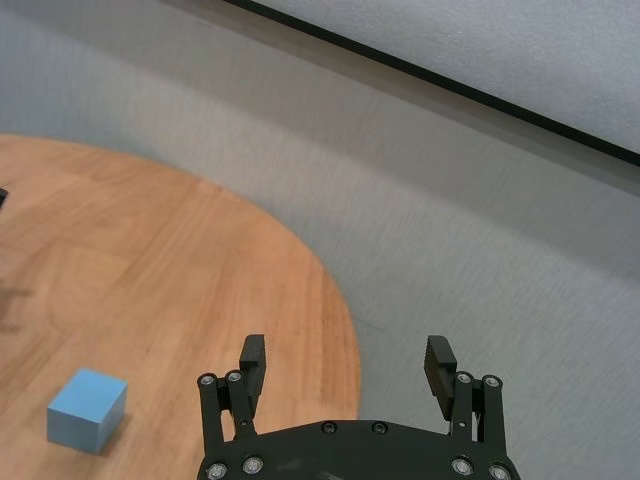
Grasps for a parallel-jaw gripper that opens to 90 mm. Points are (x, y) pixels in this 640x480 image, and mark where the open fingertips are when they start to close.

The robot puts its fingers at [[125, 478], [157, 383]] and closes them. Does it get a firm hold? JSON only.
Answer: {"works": false, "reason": "slips"}

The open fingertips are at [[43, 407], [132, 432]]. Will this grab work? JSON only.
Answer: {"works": true}

